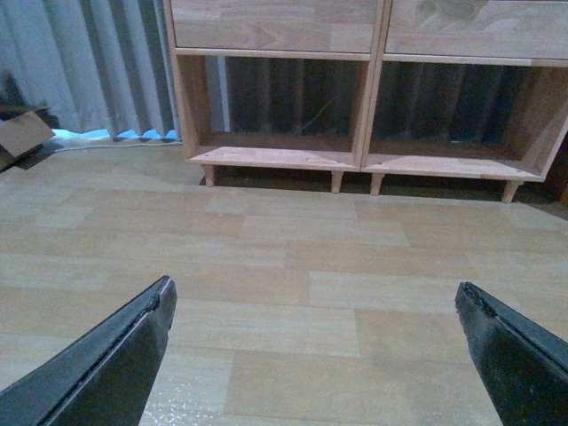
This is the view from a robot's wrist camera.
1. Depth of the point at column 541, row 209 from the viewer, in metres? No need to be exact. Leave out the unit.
1.17
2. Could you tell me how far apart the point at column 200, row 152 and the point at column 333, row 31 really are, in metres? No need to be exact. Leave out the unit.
0.63
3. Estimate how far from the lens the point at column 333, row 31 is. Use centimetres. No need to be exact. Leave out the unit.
100
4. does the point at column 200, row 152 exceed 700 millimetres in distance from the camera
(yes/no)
yes
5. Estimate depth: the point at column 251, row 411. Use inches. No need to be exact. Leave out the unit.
23
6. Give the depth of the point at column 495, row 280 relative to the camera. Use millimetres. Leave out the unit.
869
